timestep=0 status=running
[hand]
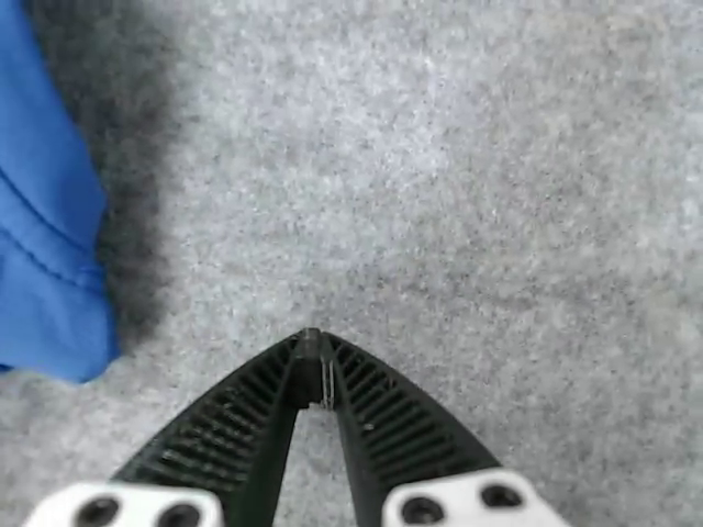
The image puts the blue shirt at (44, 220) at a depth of 10.0 cm.
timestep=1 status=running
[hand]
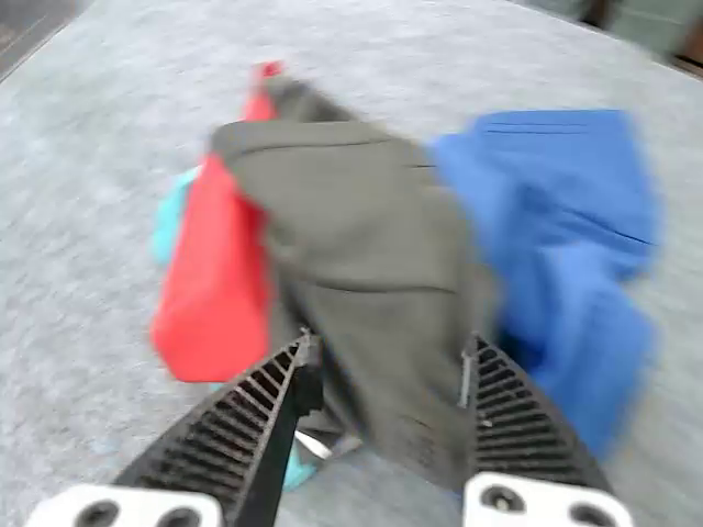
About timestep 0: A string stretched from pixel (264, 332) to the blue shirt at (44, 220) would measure 5.7 cm.
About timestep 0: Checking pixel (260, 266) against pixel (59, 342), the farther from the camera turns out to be pixel (260, 266).
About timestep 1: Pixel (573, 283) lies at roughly 24.5 cm from the camera.
